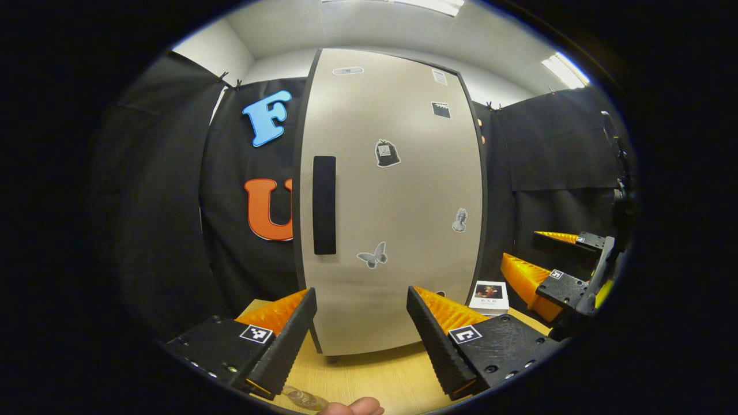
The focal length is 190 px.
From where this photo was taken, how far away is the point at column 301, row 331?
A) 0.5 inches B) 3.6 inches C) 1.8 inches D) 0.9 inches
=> B
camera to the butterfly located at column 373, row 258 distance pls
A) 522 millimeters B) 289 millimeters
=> B
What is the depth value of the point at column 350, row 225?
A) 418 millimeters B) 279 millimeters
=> B
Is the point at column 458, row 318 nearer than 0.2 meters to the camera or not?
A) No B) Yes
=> B
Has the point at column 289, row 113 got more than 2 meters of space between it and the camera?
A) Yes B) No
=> B
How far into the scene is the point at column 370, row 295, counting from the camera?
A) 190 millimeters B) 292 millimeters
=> B
